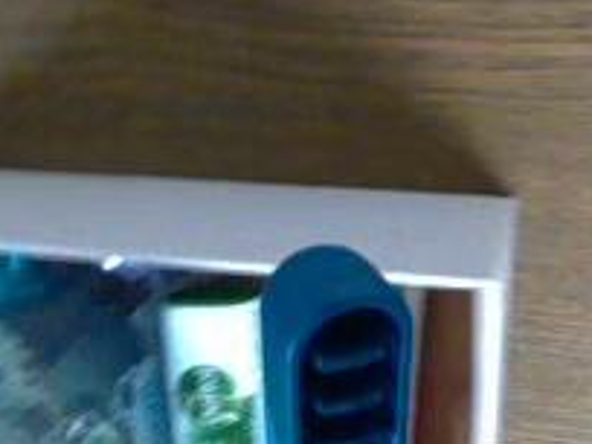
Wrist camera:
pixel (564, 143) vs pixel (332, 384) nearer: Pixel (332, 384).
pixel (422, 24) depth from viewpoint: 0.256 meters.
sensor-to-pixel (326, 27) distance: 0.263 meters.
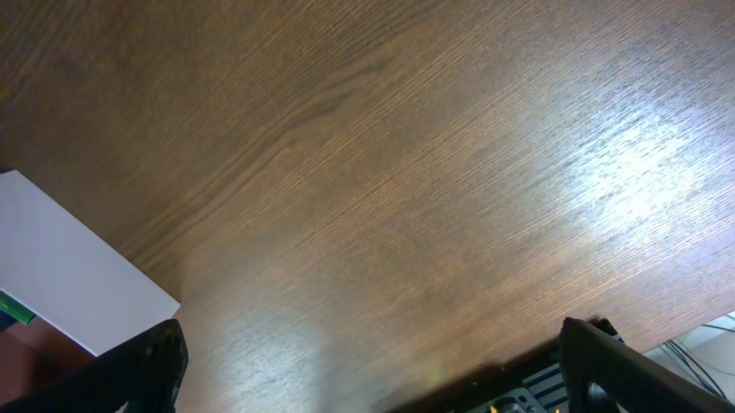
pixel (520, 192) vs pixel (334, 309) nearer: Pixel (520, 192).
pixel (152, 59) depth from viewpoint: 0.286 meters.
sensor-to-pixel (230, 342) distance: 0.402 meters.
